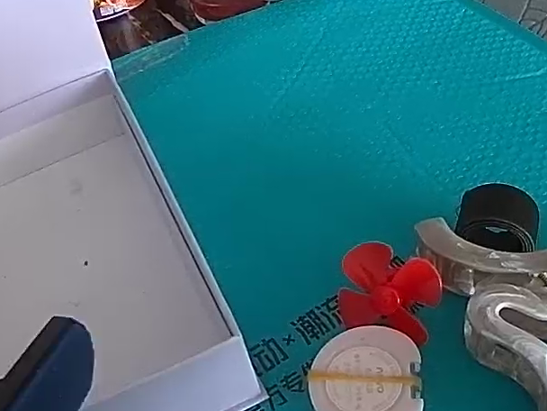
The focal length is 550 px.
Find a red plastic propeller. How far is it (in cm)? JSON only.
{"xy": [390, 290], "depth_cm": 24.2}
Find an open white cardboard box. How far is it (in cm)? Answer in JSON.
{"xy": [48, 245], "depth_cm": 30.1}
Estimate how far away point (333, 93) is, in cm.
38.8
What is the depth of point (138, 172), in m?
0.342
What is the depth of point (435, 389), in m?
0.231
